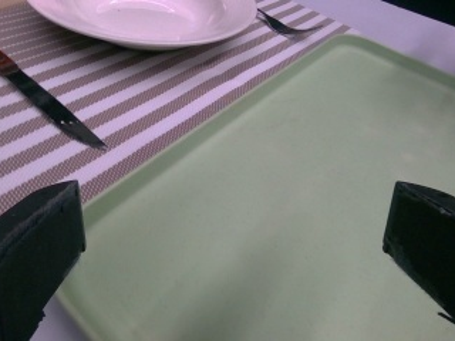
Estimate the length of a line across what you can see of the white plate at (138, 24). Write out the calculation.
Real span ≈ 15.2 cm
Edge pixels: (59, 24), (248, 24)
Apparent span = 248 − 59 = 189 px
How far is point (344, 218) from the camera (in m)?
0.19
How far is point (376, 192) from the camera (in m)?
0.20
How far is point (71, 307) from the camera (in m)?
0.13
